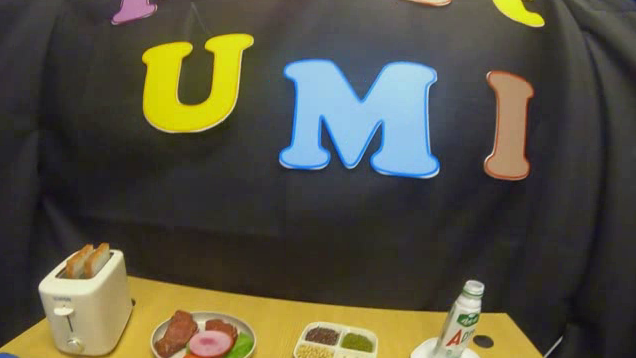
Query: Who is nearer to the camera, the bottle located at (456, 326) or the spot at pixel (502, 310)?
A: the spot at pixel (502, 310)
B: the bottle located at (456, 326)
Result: B
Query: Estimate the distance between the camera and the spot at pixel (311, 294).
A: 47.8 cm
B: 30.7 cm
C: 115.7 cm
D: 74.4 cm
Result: D
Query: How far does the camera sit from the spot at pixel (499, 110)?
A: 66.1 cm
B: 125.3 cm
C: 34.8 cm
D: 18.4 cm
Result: A
